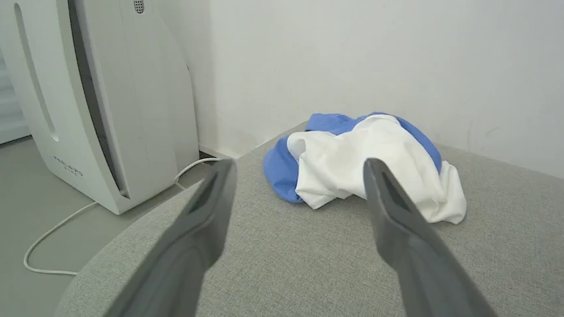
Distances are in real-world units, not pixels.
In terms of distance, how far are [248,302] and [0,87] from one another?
1497 mm

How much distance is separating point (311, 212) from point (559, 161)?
52.7 cm

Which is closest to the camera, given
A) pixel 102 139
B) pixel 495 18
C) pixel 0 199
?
pixel 495 18

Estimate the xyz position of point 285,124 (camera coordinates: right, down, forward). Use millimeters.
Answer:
(10, -97, 919)

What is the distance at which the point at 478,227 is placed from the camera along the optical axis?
316 millimetres

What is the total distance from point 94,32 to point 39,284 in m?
0.564

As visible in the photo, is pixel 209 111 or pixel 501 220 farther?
pixel 209 111

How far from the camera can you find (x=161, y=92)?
88.0cm

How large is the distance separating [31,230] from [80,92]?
0.444m

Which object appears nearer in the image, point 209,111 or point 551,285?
point 551,285

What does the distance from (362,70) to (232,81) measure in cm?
42.2

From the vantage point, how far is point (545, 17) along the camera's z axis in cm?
47.4

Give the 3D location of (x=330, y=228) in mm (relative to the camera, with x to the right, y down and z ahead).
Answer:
(48, 69, 331)

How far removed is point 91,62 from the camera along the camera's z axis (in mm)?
712

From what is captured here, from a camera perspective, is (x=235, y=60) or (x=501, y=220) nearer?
(x=501, y=220)

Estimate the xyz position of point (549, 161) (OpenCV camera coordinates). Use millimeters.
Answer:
(503, 8, 566)

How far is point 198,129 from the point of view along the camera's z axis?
46.34 inches

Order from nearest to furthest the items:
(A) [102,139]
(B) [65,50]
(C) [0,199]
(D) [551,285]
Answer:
(D) [551,285] → (B) [65,50] → (A) [102,139] → (C) [0,199]

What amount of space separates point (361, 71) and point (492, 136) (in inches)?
11.93

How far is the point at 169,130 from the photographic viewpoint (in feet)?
3.144

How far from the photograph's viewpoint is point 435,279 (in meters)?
0.064

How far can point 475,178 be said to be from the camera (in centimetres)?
39.8

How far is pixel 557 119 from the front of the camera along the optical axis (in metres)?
0.530
